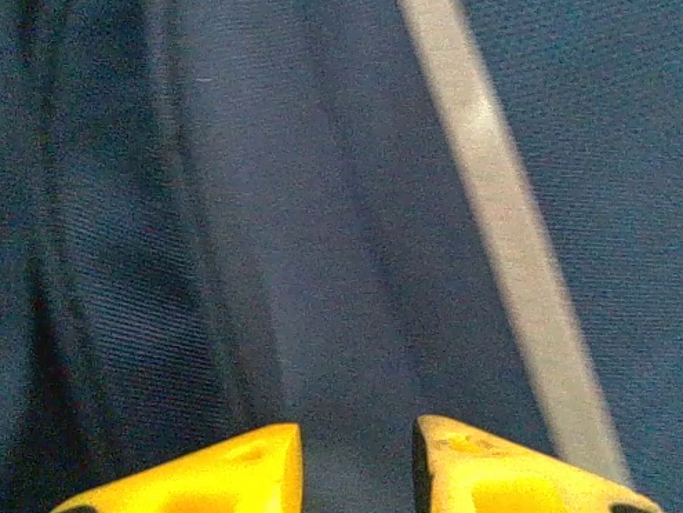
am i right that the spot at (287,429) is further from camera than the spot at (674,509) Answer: no
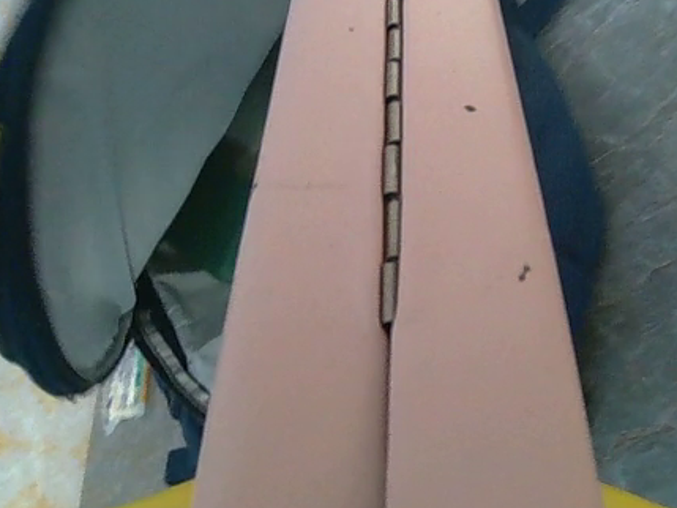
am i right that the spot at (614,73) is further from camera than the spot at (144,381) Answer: no
